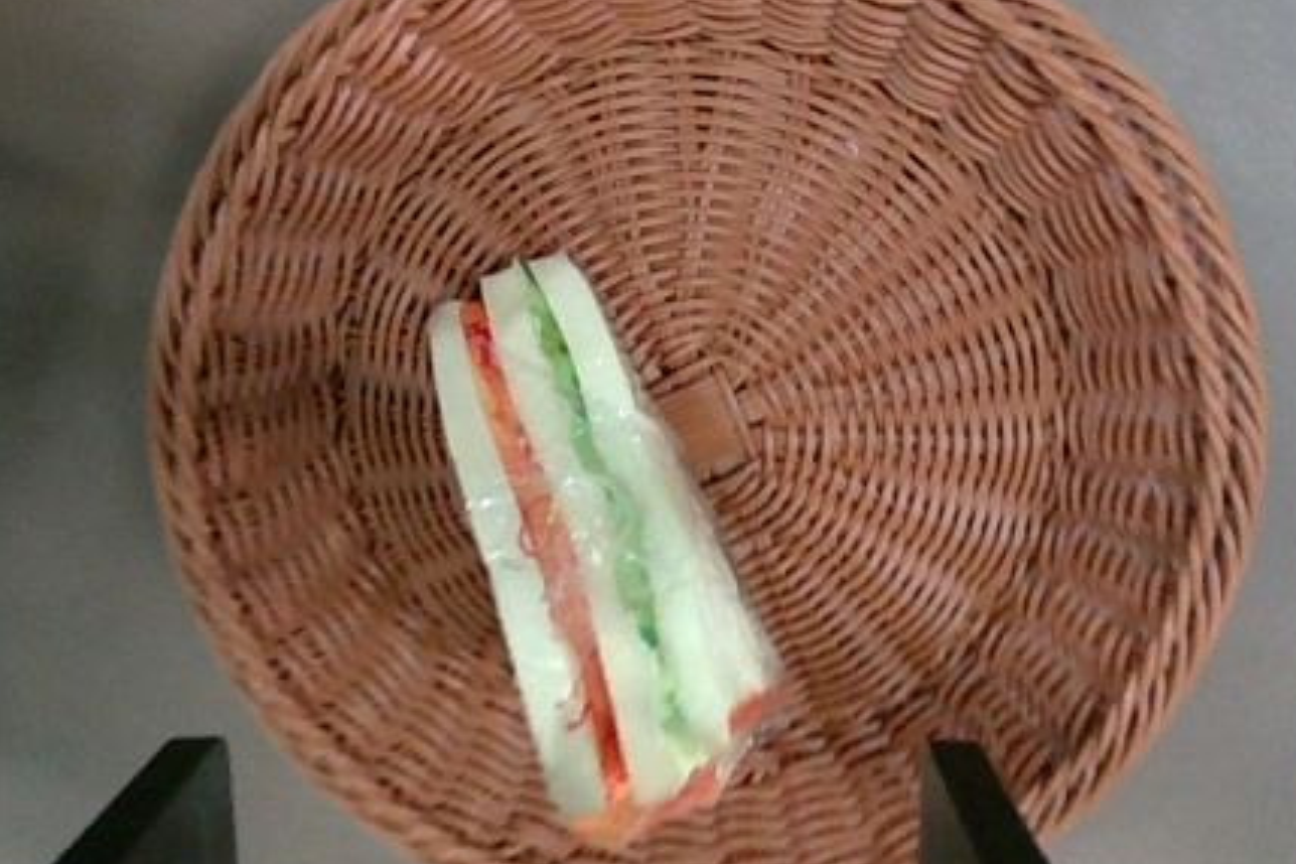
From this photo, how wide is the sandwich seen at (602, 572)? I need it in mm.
57 millimeters.
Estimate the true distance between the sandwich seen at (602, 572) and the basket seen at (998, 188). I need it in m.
0.154 meters.
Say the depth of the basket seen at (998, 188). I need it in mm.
325 millimeters.
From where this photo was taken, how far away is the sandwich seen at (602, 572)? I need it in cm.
27.1 centimeters.
